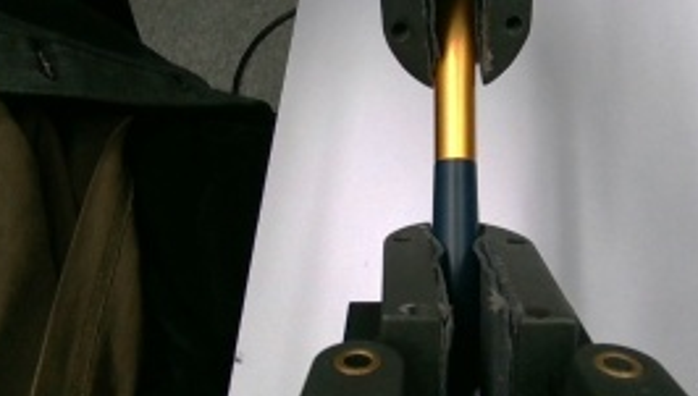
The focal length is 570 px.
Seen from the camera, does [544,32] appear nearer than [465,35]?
No

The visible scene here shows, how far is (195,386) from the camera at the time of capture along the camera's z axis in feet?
1.040

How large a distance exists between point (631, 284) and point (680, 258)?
0.072 feet

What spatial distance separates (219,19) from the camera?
1.229m

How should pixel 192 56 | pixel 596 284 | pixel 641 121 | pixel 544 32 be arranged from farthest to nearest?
pixel 192 56 → pixel 544 32 → pixel 641 121 → pixel 596 284

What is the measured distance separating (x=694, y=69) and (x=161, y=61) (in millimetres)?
343

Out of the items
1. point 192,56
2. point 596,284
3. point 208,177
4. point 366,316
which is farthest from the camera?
point 192,56

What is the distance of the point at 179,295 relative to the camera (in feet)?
1.112

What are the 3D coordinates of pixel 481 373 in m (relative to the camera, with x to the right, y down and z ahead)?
(0.020, 0.027, 0.084)

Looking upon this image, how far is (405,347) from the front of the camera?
0.074m

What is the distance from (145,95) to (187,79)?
49mm

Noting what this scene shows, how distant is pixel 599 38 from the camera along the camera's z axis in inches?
9.92

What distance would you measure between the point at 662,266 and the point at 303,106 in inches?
6.28

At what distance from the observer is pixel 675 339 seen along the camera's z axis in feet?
0.614

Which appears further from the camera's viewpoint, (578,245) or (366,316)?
(578,245)

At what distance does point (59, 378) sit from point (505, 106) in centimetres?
25.0

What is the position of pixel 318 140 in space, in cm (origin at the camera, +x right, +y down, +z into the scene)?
(-1.2, -2.4, 24.5)

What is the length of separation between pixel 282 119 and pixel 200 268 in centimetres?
13.3

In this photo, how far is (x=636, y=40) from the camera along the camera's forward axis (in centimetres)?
24.9

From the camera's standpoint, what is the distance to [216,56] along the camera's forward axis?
1186mm

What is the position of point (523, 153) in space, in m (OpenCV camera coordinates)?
(0.072, -0.018, 0.230)

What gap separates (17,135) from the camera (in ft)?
1.049

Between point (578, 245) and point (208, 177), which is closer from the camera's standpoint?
point (578, 245)
